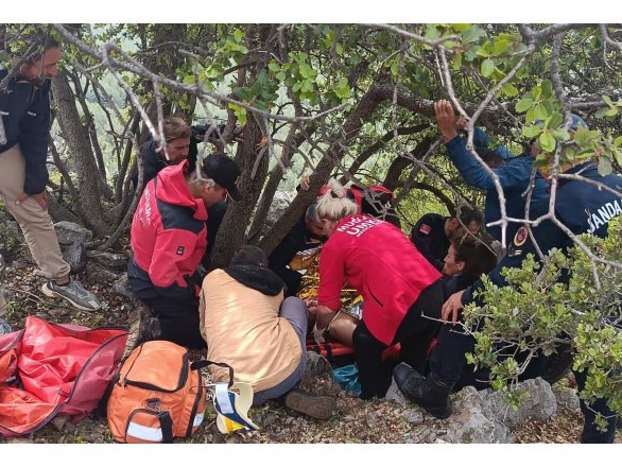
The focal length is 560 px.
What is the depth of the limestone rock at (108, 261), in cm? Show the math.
Edge pixels: (87, 257), (128, 261)
True span ≈ 35.7 cm
Apparent span = √((128 - 87)² + (261 - 257)²) = 41 px
Distance from the camera = focal length · true span / apparent span = 560 · 35.7 / 41 = 487.6 cm
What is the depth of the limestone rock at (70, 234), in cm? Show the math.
Edge pixels: (56, 233), (92, 233)
True span ≈ 31.6 cm
Apparent span = 92 - 56 = 36 px
Distance from the camera = focal length · true span / apparent span = 560 · 31.6 / 36 = 491.6 cm
